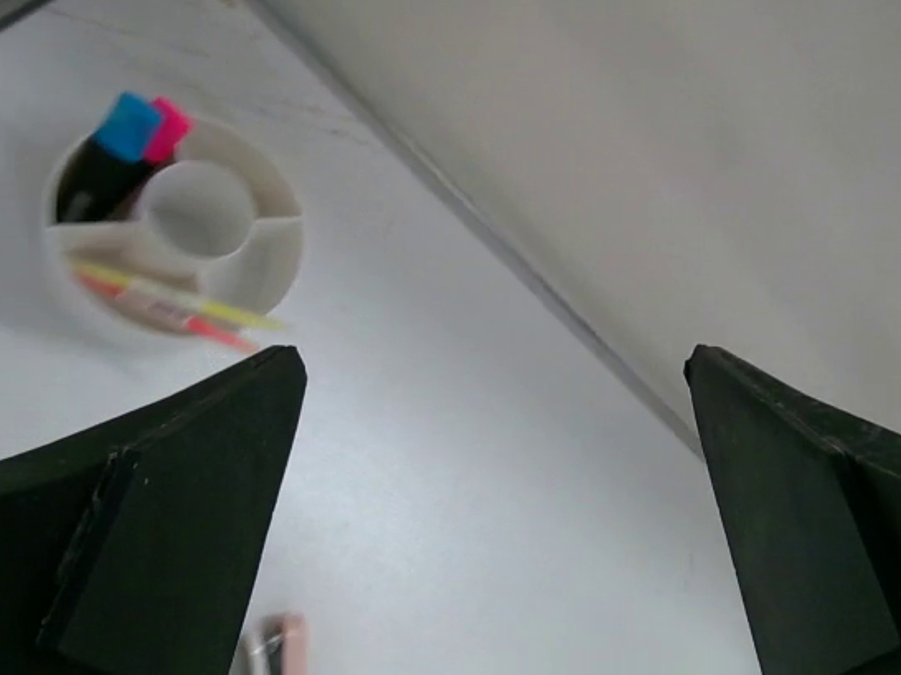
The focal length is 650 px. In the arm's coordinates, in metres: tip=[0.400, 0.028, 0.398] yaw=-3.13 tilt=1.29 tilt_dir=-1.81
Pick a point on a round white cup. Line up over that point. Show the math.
Round white cup: at (195, 208)
Spot straight below the gripper: (147, 448)
Error right in the image ~ -0.013 m, after correcting for the viewing angle (in raw pixels, the point is right of the landing spot)
Error up in the image ~ 0.136 m
Image right, in the arm's axes = (cos(yaw), sin(yaw)) = (cos(-3.13), sin(-3.13)) = (-1.000, -0.012)
Image up, in the arm's axes = (-sin(yaw), cos(yaw)) = (0.012, -1.000)
Move = error right * image right + error up * image up = -0.013 * (-1.000, -0.012) + 0.136 * (0.012, -1.000) = (0.015, -0.136) m
Target = tip + move = (0.400, 0.028) + (0.015, -0.136) = (0.415, -0.108) m
Length of the move = sqrt(0.015**2 + (-0.136)**2) = 0.137 m
Lined up already (within 0.02 m)? 0.137 >= 0.02, so no
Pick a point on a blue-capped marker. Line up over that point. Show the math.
Blue-capped marker: at (108, 170)
Spot straight below the gripper: (147, 448)
Error right in the image ~ -0.060 m
Error up in the image ~ 0.152 m
Image right, in the arm's axes = (cos(yaw), sin(yaw)) = (cos(-3.13), sin(-3.13)) = (-1.000, -0.012)
Image up, in the arm's axes = (-sin(yaw), cos(yaw)) = (0.012, -1.000)
Move = error right * image right + error up * image up = -0.060 * (-1.000, -0.012) + 0.152 * (0.012, -1.000) = (0.062, -0.151) m
Target = tip + move = (0.400, 0.028) + (0.062, -0.151) = (0.462, -0.123) m
Length of the move = sqrt(0.062**2 + (-0.151)**2) = 0.163 m
Lined up already (within 0.02 m)? 0.163 >= 0.02, so no
